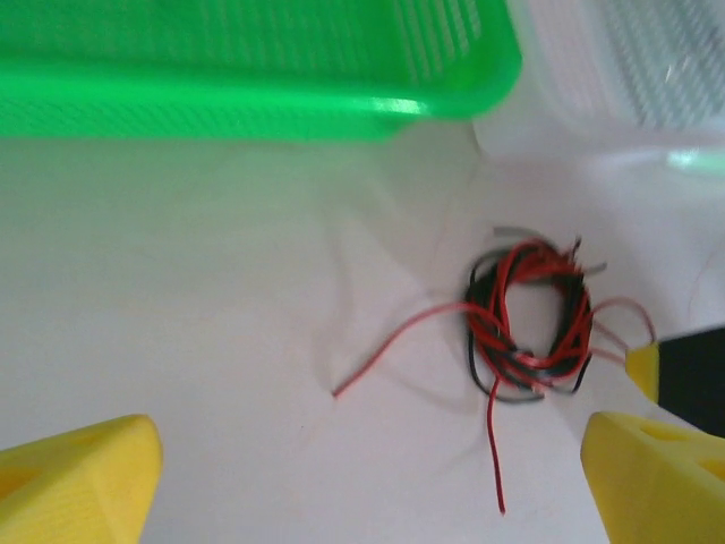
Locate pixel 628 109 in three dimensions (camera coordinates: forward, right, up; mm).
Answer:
(436, 262, 160)

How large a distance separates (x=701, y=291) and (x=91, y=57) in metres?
0.538

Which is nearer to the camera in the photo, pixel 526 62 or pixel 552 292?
pixel 526 62

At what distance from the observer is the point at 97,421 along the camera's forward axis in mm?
217

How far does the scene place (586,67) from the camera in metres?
0.441

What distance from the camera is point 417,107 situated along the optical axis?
23.2 cm

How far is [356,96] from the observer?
215 mm

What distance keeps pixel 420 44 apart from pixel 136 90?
0.713ft

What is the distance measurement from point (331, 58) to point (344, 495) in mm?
293

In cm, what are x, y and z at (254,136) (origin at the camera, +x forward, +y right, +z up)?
(28.2, -6.9, 8.5)

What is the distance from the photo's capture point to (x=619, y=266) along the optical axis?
0.392 meters

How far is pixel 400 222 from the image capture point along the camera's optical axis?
31.6cm

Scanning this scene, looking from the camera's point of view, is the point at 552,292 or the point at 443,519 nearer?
the point at 443,519

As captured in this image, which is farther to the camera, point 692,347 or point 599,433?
point 692,347

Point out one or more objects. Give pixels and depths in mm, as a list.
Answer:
- white table (170,283): 246 mm

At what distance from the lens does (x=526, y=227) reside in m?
0.361

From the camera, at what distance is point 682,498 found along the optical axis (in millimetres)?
66

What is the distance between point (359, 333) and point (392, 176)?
0.118 m
